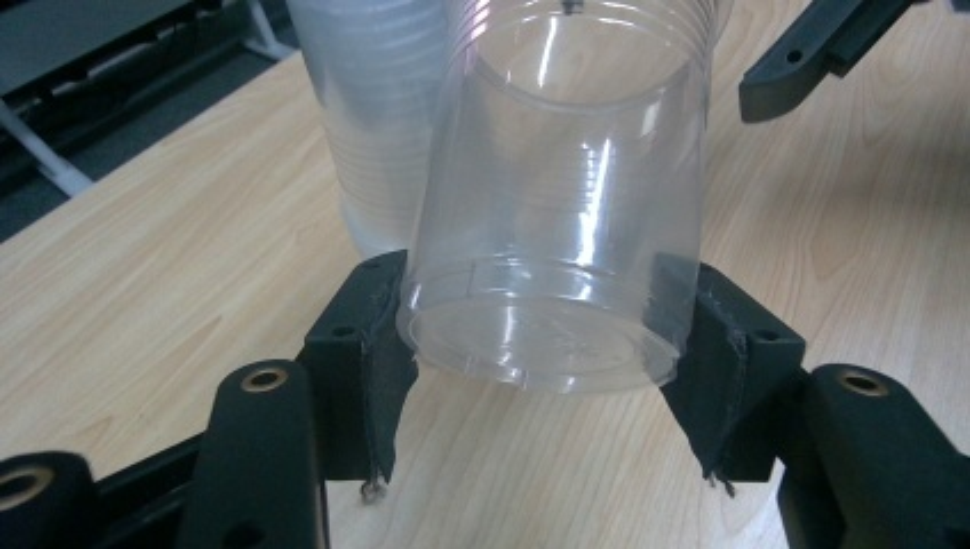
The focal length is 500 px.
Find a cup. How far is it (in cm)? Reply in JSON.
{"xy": [550, 277], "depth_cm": 7.3}
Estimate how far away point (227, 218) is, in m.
0.339
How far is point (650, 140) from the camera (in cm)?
8.0
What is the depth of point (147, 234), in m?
0.337
